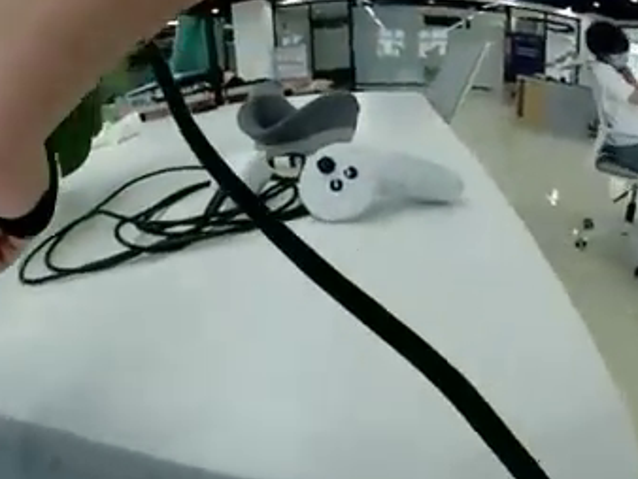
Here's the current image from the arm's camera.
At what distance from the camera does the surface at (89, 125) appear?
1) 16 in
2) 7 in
1

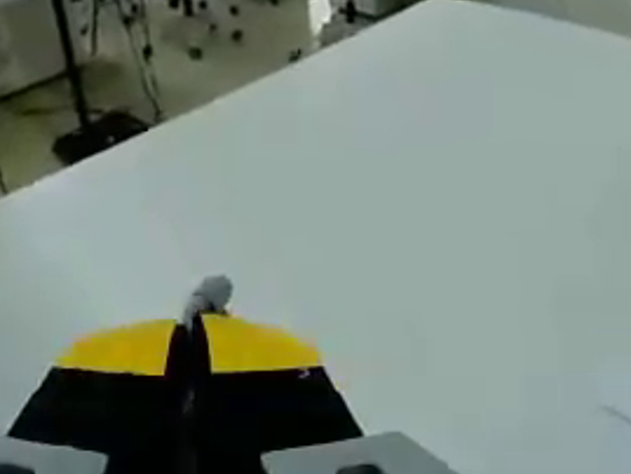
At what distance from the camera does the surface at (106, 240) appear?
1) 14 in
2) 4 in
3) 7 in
1

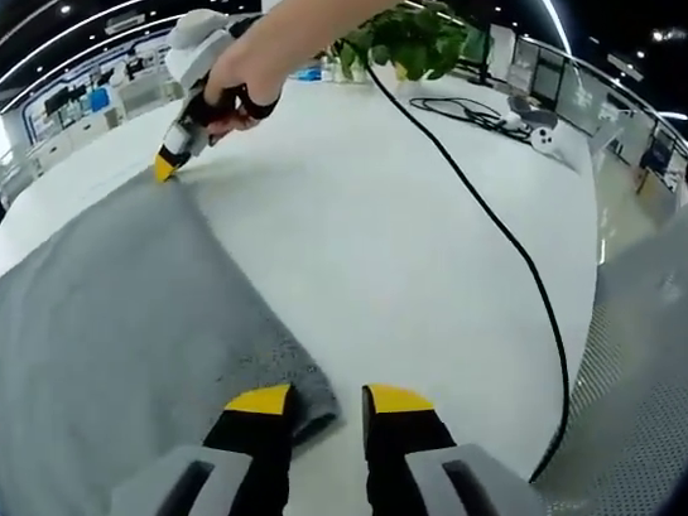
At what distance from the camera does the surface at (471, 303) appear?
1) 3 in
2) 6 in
2

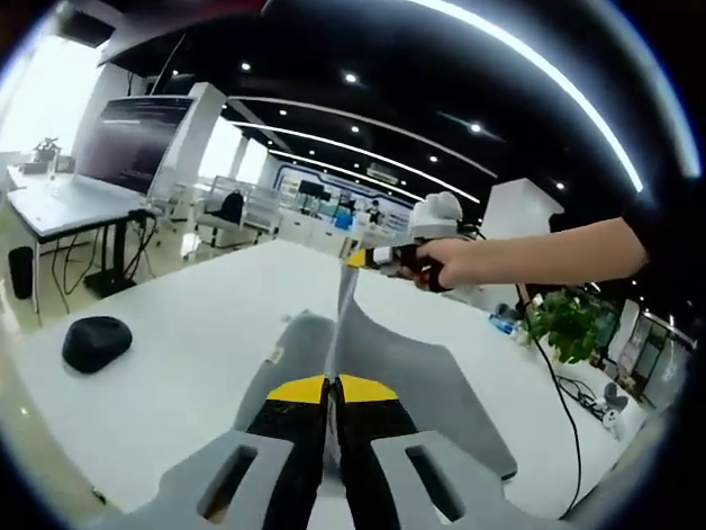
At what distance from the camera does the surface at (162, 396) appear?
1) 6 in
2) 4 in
1

